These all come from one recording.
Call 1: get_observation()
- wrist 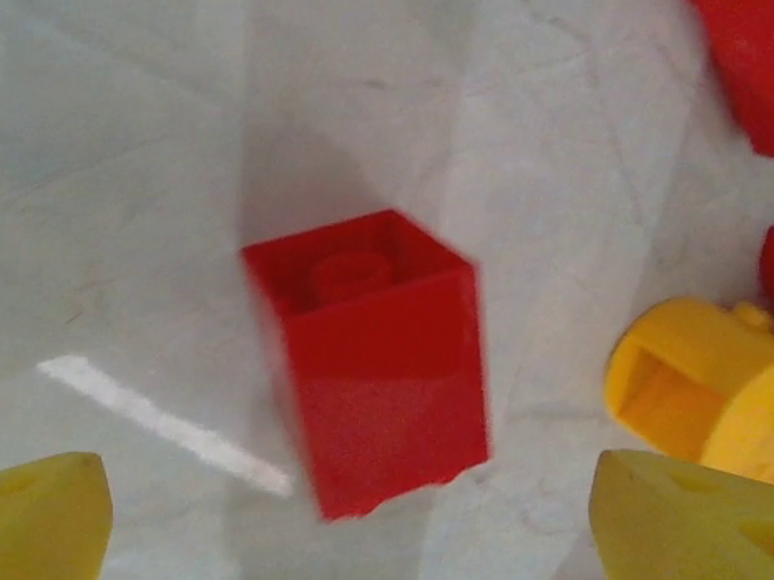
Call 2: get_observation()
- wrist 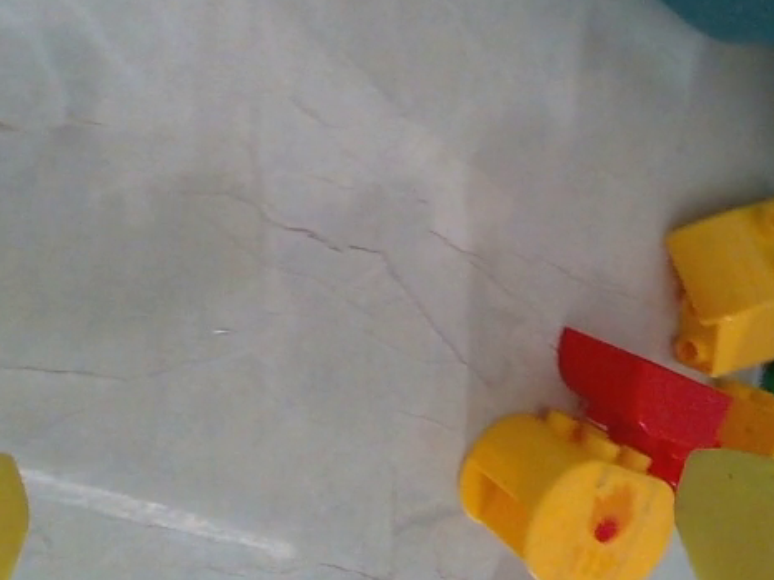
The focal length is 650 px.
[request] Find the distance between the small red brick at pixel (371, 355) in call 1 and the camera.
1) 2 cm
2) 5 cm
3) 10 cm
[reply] 3) 10 cm
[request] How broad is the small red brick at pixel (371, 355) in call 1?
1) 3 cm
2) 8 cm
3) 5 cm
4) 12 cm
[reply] 1) 3 cm
